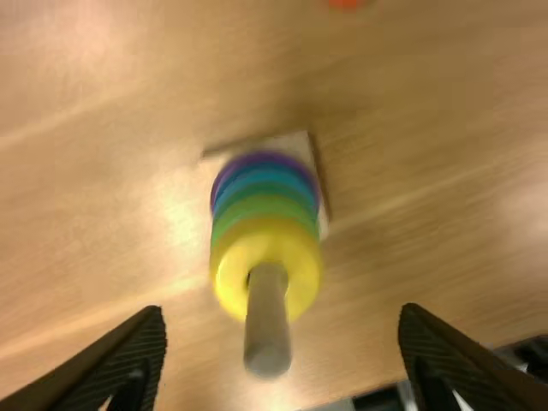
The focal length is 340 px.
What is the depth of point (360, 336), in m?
0.320
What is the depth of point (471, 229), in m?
0.291
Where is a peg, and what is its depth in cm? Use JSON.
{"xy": [267, 330], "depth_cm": 9.9}
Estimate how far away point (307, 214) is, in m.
0.164
